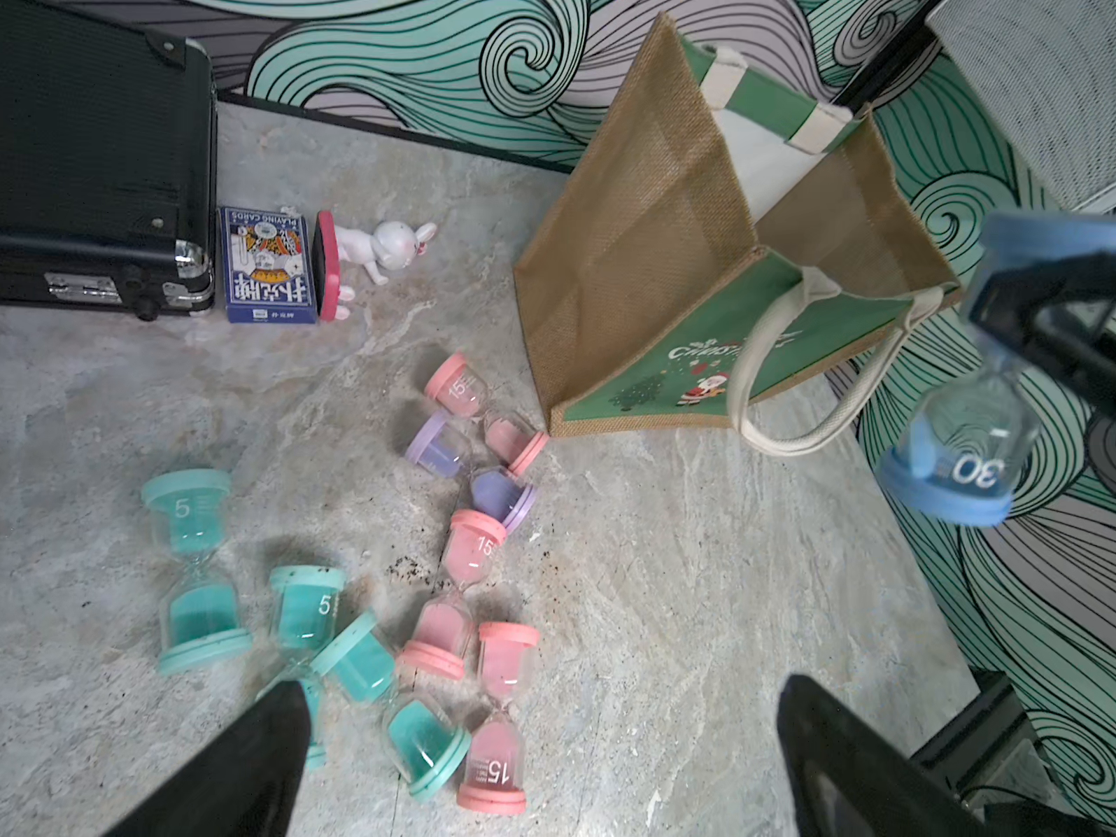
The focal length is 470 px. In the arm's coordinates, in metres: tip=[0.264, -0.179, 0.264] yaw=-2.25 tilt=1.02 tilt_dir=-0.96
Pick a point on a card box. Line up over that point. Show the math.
Card box: at (269, 261)
Spot straight below the gripper: (380, 693)
Gap right in the image ≈ -0.126 m
Gap up in the image ≈ 0.277 m
Image right, in the arm's axes = (cos(yaw), sin(yaw)) = (cos(-2.25), sin(-2.25)) = (-0.628, -0.778)
Image up, in the arm's axes = (-sin(yaw), cos(yaw)) = (0.778, -0.628)
Move = gap right × image right + gap up × image up = -0.126 × (-0.628, -0.778) + 0.277 × (0.778, -0.628) = (0.295, -0.076) m
Goal = tip + move = (0.264, -0.179) + (0.295, -0.076) = (0.559, -0.255) m
Distance to move = √(0.295² + (-0.076)²) = 0.305 m
Lined up before moving (within 0.02 m)? 0.305 ≥ 0.02, so no
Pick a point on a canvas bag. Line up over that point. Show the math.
Canvas bag: at (644, 236)
Spot straight below the gripper: (380, 693)
Gap right in the image ≈ 0.116 m
Gap up in the image ≈ 0.264 m
Image right, in the arm's axes = (cos(yaw), sin(yaw)) = (cos(-2.25), sin(-2.25)) = (-0.628, -0.778)
Image up, in the arm's axes = (-sin(yaw), cos(yaw)) = (0.778, -0.628)
Move = gap right × image right + gap up × image up = 0.116 × (-0.628, -0.778) + 0.264 × (0.778, -0.628) = (0.133, -0.256) m
Goal = tip + move = (0.264, -0.179) + (0.133, -0.256) = (0.397, -0.435) m
Distance to move = √(0.133² + (-0.256)²) = 0.288 m
Lined up before moving (within 0.02 m)? 0.288 ≥ 0.02, so no
